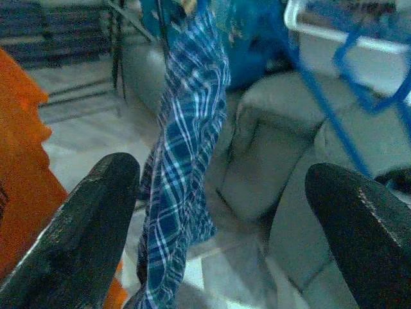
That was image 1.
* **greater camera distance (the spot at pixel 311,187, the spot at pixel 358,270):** The spot at pixel 311,187
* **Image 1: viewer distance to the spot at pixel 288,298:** 31.3 inches
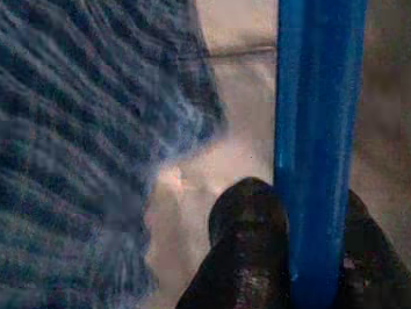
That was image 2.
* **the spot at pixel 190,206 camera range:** 30.2 inches
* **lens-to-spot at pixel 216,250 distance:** 2.9 inches
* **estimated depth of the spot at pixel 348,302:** 2.3 inches
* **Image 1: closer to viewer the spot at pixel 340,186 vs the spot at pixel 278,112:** The spot at pixel 340,186
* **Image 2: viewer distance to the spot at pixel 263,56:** 33.2 inches
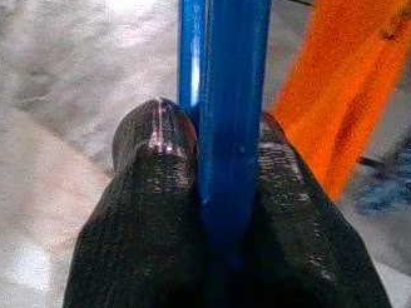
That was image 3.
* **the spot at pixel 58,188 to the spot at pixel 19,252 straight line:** 5.8 inches
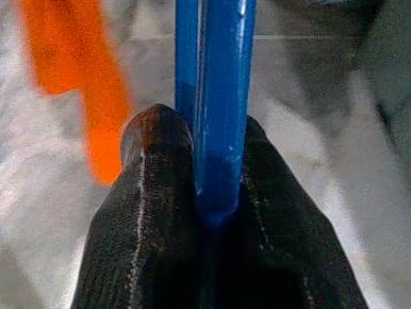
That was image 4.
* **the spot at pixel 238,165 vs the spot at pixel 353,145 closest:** The spot at pixel 238,165
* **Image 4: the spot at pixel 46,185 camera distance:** 29.1 inches
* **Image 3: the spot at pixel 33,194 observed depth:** 37.5 inches
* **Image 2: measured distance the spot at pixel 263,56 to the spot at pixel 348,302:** 32.0 inches
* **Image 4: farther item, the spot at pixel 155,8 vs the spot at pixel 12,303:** The spot at pixel 155,8
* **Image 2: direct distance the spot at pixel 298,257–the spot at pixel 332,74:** 0.9 inches
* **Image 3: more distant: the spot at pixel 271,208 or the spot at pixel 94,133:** The spot at pixel 94,133
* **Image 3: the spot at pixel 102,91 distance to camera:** 46.4 inches
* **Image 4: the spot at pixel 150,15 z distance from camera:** 35.0 inches
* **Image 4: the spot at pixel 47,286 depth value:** 27.3 inches
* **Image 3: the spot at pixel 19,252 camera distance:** 34.6 inches
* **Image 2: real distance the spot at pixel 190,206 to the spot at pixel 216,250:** 27.5 inches
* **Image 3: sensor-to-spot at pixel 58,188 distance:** 38.3 inches
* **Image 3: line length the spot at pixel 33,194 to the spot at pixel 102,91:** 12.9 inches
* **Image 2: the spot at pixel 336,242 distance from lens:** 2.4 inches
